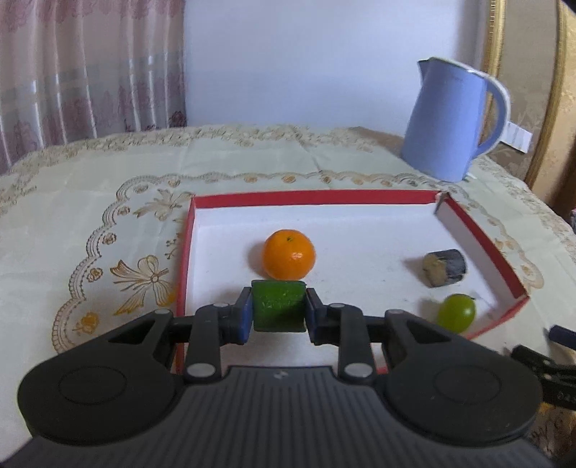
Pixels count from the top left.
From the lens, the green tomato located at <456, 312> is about 17.3 centimeters away.
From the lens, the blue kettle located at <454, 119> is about 38.4 centimeters away.
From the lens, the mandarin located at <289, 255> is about 20.4 centimeters away.
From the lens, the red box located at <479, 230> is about 25.7 centimeters away.
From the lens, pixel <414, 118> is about 44.5 centimeters away.
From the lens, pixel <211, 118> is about 114.7 centimeters away.
